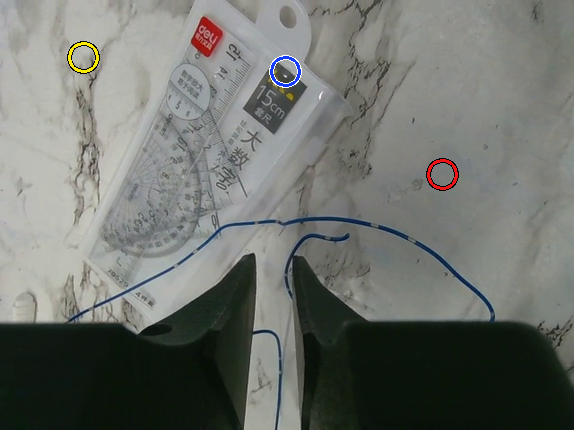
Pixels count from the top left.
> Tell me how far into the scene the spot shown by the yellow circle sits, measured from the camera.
18.6 cm
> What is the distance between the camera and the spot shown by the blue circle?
14.7 cm
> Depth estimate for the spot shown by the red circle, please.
14.1 cm
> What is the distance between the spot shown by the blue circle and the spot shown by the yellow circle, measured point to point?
11.8 cm
